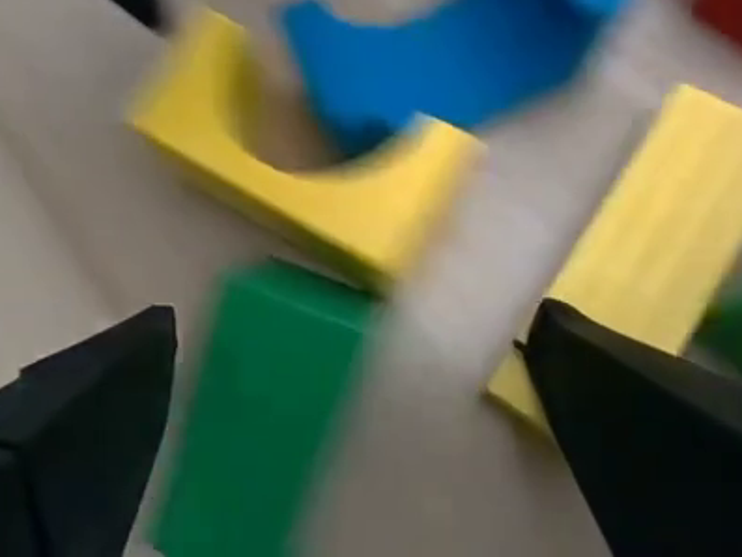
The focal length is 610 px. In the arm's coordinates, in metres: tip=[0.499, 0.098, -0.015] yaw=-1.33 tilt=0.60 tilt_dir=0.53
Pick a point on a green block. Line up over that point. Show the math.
Green block: at (292, 322)
Going straight down, the gripper lands at: (367, 325)
Offset right in the picture ≈ -0.012 m
Offset up in the picture ≈ 0.000 m
Picture right, in the arm's axes = (cos(yaw), sin(yaw)) = (cos(-1.33), sin(-1.33)) = (0.238, -0.971)
Picture up, in the arm's axes = (-sin(yaw), cos(yaw)) = (0.971, 0.238)
Move = offset right × picture right + offset up × picture up = -0.012 × (0.238, -0.971) + 0.000 × (0.971, 0.238) = (-0.003, 0.012) m
New position = tip + move = (0.499, 0.098) + (-0.003, 0.012) = (0.496, 0.110) m
Length of the move = √((-0.003)² + 0.012²) = 0.012 m
Already lined up (within 0.02 m)? 0.012 < 0.02, so yes
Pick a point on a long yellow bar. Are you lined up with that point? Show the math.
Long yellow bar: at (696, 191)
Going straight down, the gripper lands at: (367, 325)
Offset right in the picture ≈ 0.058 m
Offset up in the picture ≈ 0.023 m
Picture right, in the arm's axes = (cos(yaw), sin(yaw)) = (cos(-1.33), sin(-1.33)) = (0.238, -0.971)
Picture up, in the arm's axes = (-sin(yaw), cos(yaw)) = (0.971, 0.238)
Move = offset right × picture right + offset up × picture up = 0.058 × (0.238, -0.971) + 0.023 × (0.971, 0.238) = (0.036, -0.051) m
New position = tip + move = (0.499, 0.098) + (0.036, -0.051) = (0.535, 0.047) m
Length of the move = √(0.036² + (-0.051)²) = 0.062 m
Lined up (within 0.02 m)? 0.062 ≥ 0.02, so no
